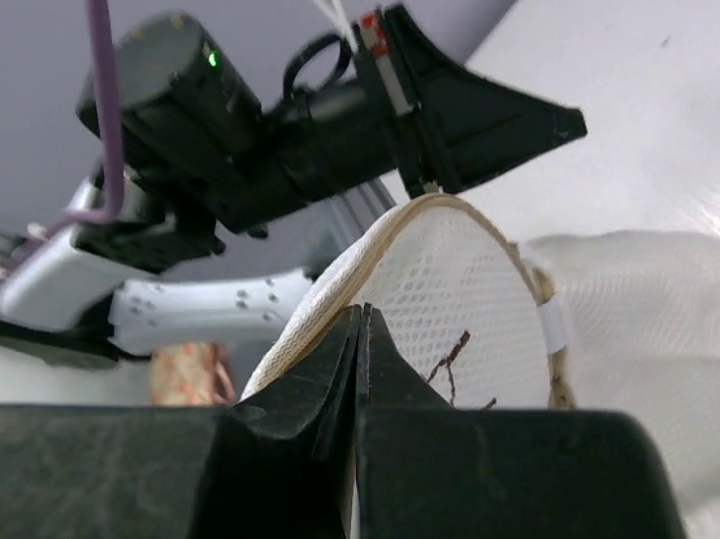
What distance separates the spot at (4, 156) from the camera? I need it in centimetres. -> Its depth is about 58.0 centimetres.
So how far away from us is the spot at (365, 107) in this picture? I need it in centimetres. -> It's 25.7 centimetres away.
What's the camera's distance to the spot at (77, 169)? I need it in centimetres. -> 61.4 centimetres, roughly.
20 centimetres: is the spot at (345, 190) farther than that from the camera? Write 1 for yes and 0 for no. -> 1
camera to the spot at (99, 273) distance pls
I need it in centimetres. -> Roughly 35.5 centimetres from the viewpoint.
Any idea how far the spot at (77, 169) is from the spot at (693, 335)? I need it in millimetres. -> Estimated: 647 millimetres.
